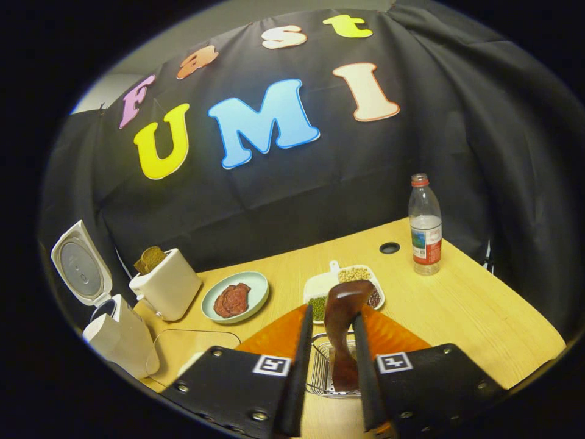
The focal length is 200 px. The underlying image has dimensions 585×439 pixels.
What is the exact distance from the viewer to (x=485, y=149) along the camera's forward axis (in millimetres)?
331

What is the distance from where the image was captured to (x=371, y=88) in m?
0.463

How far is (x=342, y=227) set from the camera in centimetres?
63.2

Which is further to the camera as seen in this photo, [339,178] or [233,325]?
[339,178]

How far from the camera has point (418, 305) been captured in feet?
0.806

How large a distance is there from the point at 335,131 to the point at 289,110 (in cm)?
16.7

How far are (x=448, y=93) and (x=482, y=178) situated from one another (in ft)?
1.185

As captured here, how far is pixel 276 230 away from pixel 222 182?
0.267 meters

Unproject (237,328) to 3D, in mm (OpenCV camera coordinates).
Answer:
(-130, 262, 348)

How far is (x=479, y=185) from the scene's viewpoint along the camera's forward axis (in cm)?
41.0

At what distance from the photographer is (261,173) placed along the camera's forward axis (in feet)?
1.997

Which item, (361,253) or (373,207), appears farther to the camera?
(373,207)

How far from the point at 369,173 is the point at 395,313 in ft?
1.536

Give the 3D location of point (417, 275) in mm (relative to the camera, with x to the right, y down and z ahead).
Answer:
(242, 129, 313)

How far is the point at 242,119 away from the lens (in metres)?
0.557

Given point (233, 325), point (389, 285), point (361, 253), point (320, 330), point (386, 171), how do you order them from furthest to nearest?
point (386, 171) → point (361, 253) → point (233, 325) → point (389, 285) → point (320, 330)

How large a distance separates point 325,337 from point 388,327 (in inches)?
8.94

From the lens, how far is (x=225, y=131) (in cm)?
57.6

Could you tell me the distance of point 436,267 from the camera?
28.6 centimetres

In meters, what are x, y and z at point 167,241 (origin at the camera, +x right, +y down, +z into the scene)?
(-0.576, 0.107, 0.750)

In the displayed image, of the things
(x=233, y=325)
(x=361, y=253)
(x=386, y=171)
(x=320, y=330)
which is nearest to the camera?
(x=320, y=330)

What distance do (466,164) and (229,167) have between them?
31.25 inches

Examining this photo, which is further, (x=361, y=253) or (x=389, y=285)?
(x=361, y=253)
